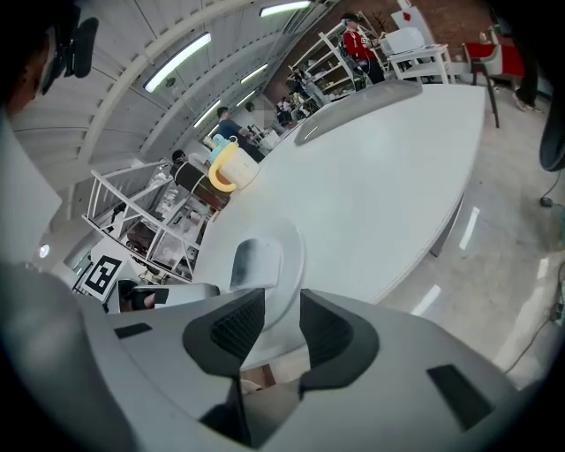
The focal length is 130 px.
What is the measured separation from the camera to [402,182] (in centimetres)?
10.8

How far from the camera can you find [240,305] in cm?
7.2

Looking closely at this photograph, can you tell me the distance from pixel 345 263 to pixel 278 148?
1.708ft

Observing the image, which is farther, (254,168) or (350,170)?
(254,168)

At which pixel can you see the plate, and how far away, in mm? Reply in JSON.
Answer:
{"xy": [289, 257], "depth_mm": 148}

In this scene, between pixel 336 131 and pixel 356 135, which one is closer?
pixel 356 135

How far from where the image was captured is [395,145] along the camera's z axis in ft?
0.44

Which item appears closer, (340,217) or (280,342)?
(280,342)

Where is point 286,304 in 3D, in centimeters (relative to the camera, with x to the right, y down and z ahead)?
(0.3, 7.9, 12.0)

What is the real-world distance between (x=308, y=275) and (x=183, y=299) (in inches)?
5.76

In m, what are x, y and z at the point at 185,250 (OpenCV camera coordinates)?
(-1.102, 0.300, 1.299)

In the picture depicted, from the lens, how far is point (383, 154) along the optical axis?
0.464 ft

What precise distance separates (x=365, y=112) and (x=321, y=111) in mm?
281

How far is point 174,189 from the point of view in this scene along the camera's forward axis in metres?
1.78

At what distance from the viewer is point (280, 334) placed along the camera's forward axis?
0.342 feet

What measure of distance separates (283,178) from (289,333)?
276 millimetres

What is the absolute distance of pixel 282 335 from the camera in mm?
102

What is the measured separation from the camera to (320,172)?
0.693ft
